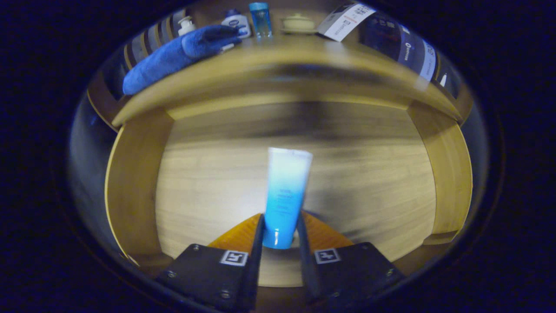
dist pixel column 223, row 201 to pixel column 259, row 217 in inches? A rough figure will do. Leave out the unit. 2
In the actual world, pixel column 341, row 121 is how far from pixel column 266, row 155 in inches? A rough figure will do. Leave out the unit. 5
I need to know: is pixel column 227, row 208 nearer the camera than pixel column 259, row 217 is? no
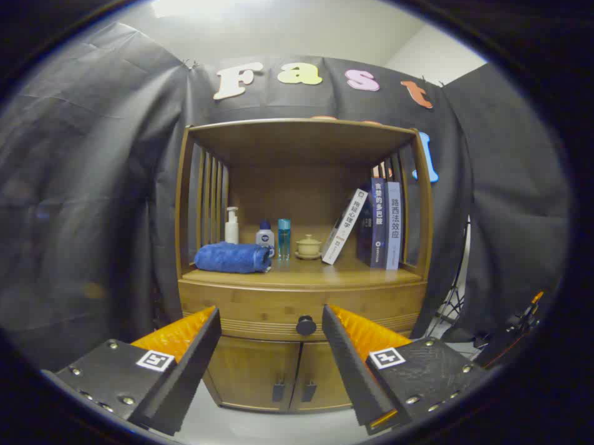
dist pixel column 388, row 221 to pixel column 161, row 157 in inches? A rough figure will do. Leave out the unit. 36
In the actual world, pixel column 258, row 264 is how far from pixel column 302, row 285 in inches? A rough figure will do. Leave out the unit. 5
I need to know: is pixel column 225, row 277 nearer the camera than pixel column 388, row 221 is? yes
